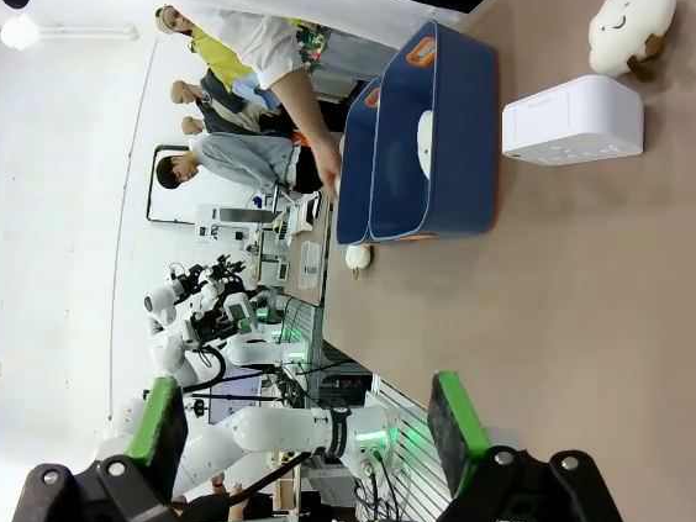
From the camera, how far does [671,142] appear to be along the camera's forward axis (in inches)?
10.81

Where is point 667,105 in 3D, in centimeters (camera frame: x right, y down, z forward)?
(25.4, -12.3, 27.7)

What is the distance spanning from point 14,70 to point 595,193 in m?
5.989

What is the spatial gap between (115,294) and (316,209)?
3285mm

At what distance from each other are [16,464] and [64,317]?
2046mm

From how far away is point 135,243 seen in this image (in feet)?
15.374

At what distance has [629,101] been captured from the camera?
28.3 cm

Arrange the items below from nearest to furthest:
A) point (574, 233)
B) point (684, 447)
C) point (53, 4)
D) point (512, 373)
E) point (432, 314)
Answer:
point (684, 447) → point (574, 233) → point (512, 373) → point (432, 314) → point (53, 4)

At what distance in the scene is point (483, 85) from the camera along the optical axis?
504 mm

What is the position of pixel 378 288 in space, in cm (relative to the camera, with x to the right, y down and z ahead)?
(6.0, 5.4, 88.9)

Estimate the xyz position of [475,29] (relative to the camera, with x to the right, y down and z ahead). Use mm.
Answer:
(188, -339, 578)

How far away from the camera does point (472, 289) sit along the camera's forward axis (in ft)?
1.824

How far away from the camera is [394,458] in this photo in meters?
1.031

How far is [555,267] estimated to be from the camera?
1.339 feet

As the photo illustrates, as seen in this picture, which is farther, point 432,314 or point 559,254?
point 432,314

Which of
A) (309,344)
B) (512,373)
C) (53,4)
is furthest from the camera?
(53,4)

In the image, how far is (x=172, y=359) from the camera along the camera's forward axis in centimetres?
128.3

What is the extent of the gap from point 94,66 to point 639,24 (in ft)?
18.578

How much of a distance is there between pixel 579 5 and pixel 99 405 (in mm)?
5530

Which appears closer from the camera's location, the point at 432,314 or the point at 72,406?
the point at 432,314

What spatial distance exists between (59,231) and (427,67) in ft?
16.403

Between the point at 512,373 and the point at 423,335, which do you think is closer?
the point at 512,373

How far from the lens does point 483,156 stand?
0.501 m
